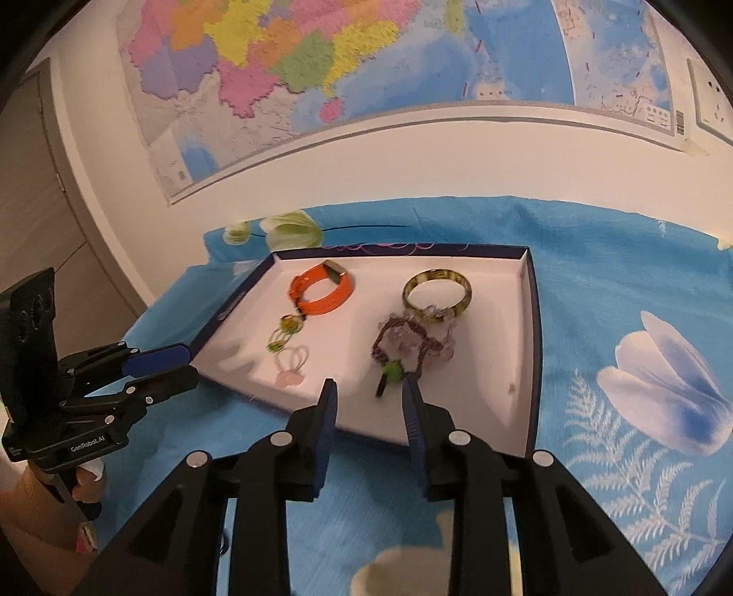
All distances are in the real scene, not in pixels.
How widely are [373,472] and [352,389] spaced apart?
65 mm

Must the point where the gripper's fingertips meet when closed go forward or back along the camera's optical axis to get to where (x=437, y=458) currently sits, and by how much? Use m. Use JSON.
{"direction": "back", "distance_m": 0.057}

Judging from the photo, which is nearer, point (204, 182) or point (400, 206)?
point (400, 206)

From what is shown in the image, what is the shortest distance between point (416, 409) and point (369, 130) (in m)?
0.31

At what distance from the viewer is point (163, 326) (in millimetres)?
354

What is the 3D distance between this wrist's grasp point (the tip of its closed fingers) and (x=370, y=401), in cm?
6.4

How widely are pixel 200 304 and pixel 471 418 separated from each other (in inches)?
15.14

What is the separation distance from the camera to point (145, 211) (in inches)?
23.69

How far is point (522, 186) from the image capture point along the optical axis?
255mm

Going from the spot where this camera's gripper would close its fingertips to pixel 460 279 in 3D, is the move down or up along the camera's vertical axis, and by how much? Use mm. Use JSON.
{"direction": "up", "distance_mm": 71}

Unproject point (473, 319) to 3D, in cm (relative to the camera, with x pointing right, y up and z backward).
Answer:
(8.5, -0.2, -21.6)

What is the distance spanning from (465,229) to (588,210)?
0.15m

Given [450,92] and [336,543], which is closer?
[336,543]

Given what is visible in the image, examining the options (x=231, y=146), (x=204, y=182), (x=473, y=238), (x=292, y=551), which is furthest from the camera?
(x=204, y=182)

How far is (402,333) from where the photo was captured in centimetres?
20.7

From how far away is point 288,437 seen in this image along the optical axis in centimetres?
7.7

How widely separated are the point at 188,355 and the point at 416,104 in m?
0.33

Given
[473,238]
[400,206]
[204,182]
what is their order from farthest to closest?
1. [204,182]
2. [400,206]
3. [473,238]

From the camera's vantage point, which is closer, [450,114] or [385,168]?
[450,114]

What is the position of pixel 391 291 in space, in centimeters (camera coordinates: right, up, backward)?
(2.2, 2.4, -26.7)

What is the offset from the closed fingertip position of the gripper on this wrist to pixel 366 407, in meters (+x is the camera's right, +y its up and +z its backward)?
(-0.003, -0.026, -0.057)

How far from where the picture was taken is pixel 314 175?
355 mm

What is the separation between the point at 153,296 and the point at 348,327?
1.34 metres

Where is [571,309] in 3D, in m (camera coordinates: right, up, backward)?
(0.170, 0.006, -0.190)

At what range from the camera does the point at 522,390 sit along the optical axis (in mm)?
157

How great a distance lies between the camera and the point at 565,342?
0.569ft

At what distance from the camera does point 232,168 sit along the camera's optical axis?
39.3 centimetres
